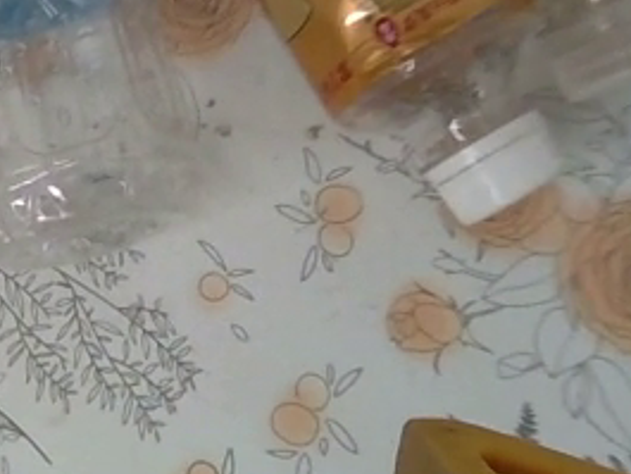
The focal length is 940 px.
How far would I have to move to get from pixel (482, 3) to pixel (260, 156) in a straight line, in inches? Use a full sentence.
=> The 3D distance between pixel (482, 3) and pixel (260, 156) comes to 3.2 inches.
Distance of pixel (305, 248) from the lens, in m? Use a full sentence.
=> The distance between the lens and pixel (305, 248) is 0.269 metres.
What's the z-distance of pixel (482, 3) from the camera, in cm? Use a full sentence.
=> From where the picture was taken, pixel (482, 3) is about 21.6 centimetres away.
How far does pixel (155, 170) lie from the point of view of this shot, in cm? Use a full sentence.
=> Pixel (155, 170) sits 27.2 centimetres from the camera.
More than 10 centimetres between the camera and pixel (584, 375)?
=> Yes
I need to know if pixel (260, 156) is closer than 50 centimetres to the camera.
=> Yes
